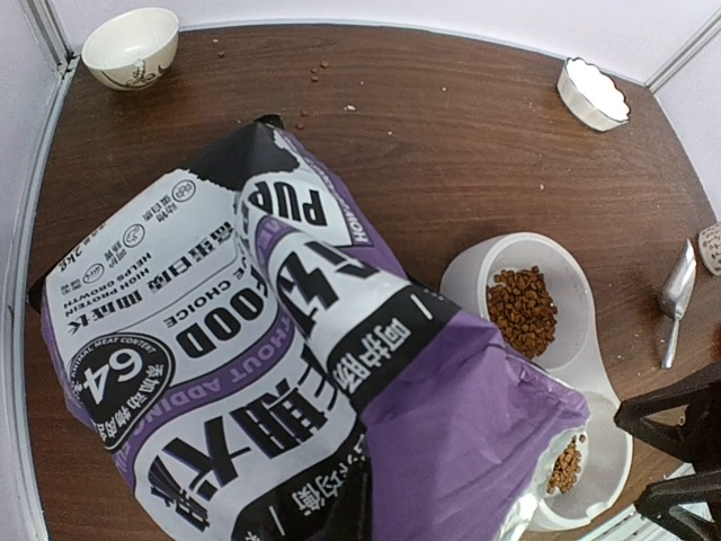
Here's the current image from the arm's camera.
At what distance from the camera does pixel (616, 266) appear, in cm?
Roughly 42 cm.

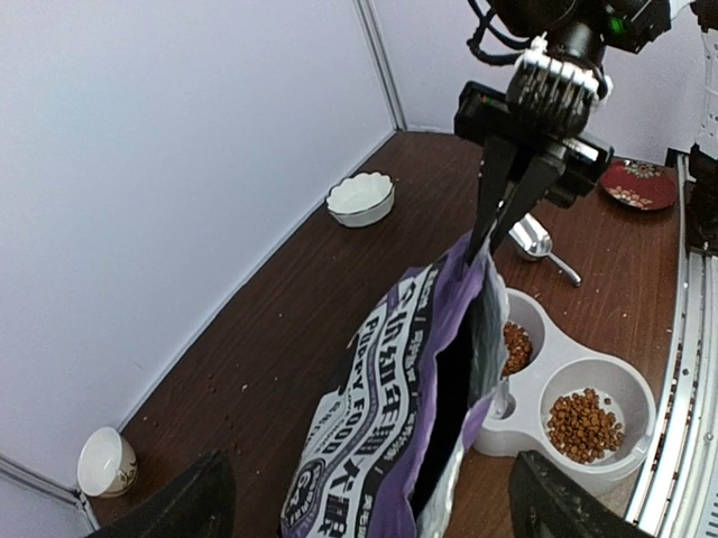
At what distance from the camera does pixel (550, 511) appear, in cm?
Roughly 7 cm.

